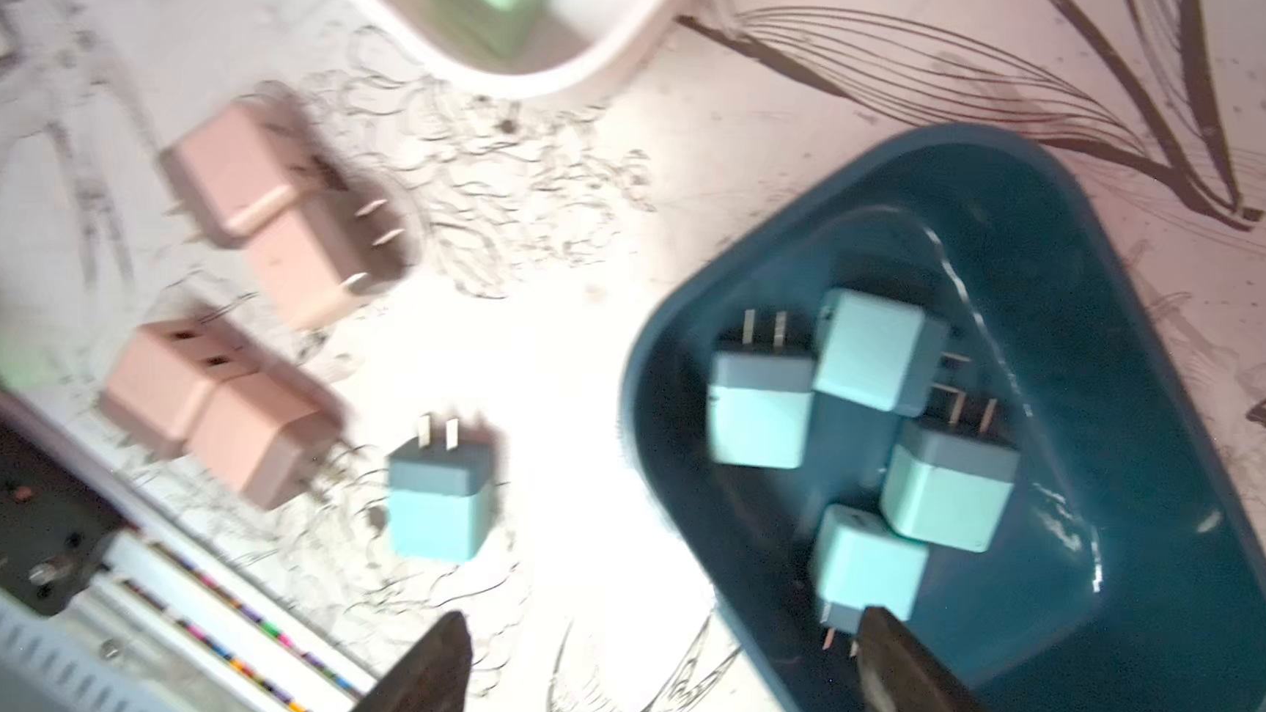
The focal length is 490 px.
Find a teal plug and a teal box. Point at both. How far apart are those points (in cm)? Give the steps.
Teal plug: pixel (761, 381), depth ≈ 20.0 cm
Teal box: pixel (947, 488), depth ≈ 20.7 cm
Gap in the image plane ≈ 9.0 cm
Depth gap = 20.7 - 20.0 = 0.7 cm
Distance = √(gap in the image plane² + depth gap²) = √(9.0² + 0.7²) = 9.0 cm
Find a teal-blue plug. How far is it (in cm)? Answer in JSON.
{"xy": [863, 564], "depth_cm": 21.5}
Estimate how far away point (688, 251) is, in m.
0.22
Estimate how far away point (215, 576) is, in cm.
25.8
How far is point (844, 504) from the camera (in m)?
0.24
